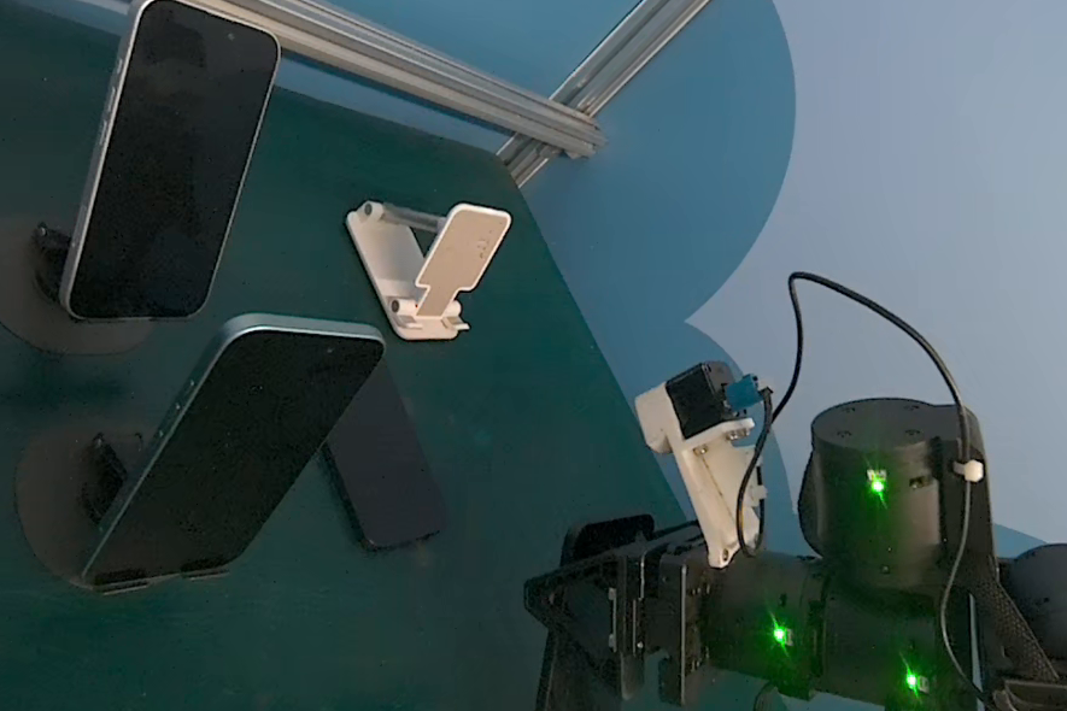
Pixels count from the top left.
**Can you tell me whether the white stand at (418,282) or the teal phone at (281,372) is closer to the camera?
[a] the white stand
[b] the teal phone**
b

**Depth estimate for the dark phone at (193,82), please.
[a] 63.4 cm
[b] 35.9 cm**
b

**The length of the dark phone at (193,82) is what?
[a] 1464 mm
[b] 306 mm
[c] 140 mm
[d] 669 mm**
c

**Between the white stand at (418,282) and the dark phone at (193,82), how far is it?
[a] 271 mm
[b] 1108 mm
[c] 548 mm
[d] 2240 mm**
a

